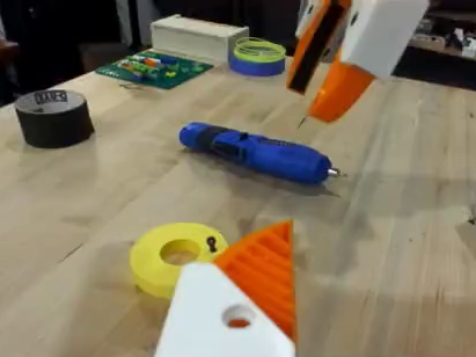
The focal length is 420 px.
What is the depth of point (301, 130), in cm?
66.5
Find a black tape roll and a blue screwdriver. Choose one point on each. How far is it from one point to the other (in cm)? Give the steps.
Black tape roll: pixel (52, 110), depth ≈ 55.6 cm
Blue screwdriver: pixel (286, 160), depth ≈ 51.5 cm
Gap in the image plane ≈ 31.7 cm
Depth gap = 55.6 − 51.5 = 4.1 cm
Total distance = √(gap in the image plane² + depth gap²) = √(31.7² + 4.1²) = 32.0 cm
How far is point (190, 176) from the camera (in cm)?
52.9
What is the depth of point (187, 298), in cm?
13.7
